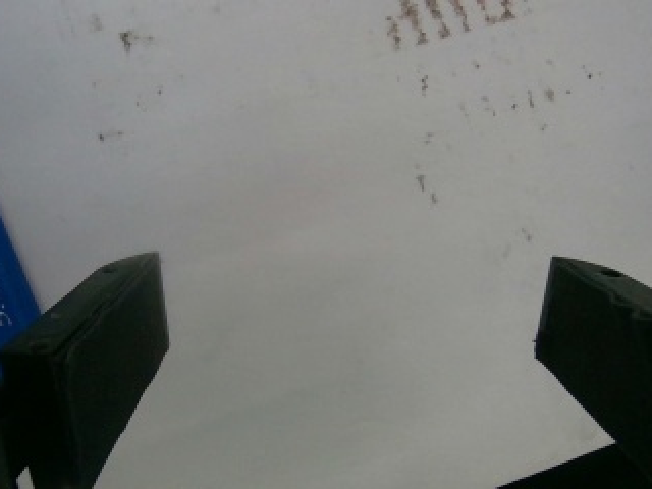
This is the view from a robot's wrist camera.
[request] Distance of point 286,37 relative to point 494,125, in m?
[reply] 0.106m
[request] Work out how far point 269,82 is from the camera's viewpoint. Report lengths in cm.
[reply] 19.5cm
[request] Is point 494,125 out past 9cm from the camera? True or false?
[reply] true
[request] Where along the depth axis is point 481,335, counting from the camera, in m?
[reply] 0.223m
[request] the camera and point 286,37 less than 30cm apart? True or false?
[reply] true
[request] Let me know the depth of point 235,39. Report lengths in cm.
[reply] 19.1cm
